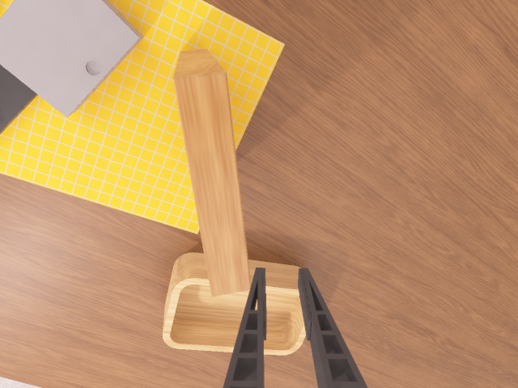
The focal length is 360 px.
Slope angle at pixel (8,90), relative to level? approx. 0°
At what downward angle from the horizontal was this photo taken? approx. 63°
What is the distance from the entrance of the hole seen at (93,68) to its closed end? approx. 0.3 centimeters
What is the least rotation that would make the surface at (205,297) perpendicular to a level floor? approx. 90°
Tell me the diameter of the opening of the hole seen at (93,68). approx. 1.3 centimeters
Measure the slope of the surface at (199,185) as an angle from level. approx. 0°
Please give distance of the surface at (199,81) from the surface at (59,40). approx. 21.2 centimeters
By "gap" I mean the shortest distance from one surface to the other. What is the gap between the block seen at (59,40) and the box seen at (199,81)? approx. 3.6 centimeters
